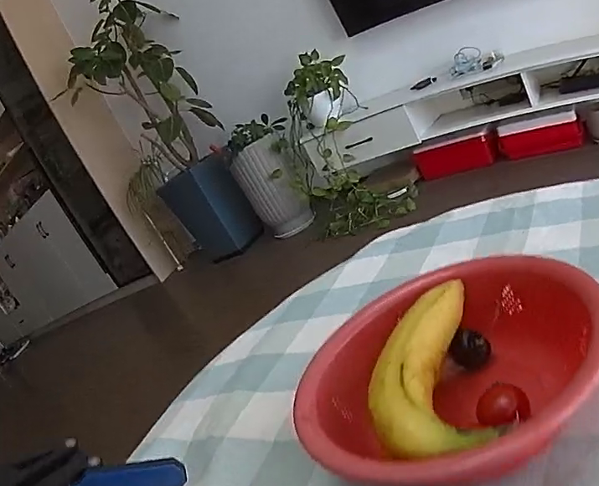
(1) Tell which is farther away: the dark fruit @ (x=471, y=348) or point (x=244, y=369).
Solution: point (x=244, y=369)
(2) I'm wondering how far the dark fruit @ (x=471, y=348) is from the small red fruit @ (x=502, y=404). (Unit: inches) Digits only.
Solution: 2.8
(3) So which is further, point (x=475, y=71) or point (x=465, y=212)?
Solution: point (x=475, y=71)
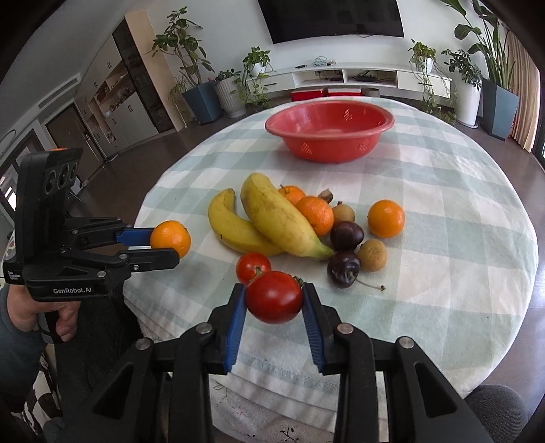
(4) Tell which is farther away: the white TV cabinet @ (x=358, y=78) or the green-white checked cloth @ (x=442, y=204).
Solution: white TV cabinet
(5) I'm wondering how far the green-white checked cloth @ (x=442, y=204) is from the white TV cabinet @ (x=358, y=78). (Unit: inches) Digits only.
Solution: 80.5
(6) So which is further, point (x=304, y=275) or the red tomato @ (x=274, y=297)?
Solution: point (x=304, y=275)
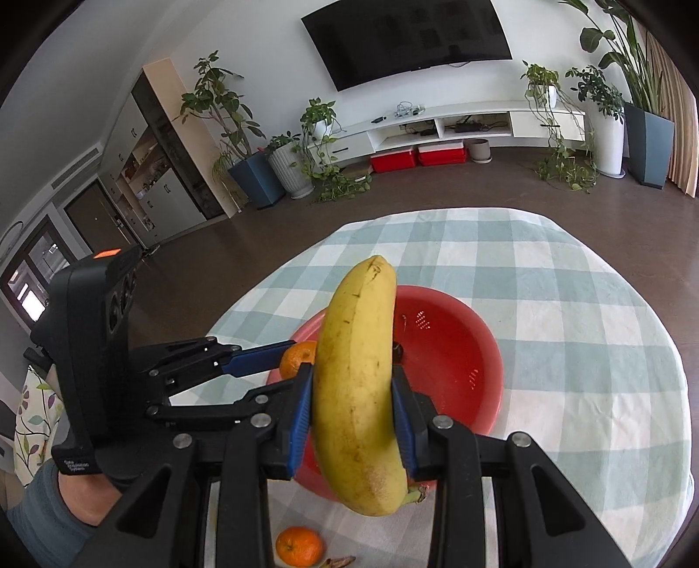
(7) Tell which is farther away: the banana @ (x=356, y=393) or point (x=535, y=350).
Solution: point (x=535, y=350)
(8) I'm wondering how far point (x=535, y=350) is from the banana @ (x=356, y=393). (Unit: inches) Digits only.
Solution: 8.2
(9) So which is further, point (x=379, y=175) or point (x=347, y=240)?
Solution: point (x=379, y=175)
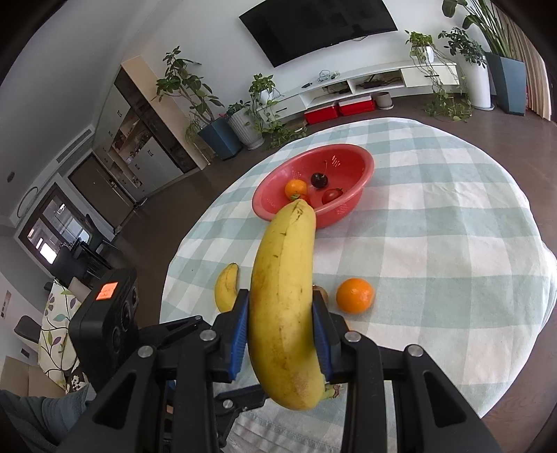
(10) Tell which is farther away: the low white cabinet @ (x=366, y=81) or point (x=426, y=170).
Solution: low white cabinet @ (x=366, y=81)
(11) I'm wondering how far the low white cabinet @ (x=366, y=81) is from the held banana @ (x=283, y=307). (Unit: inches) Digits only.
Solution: 88.9
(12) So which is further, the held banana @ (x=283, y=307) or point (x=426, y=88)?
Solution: point (x=426, y=88)
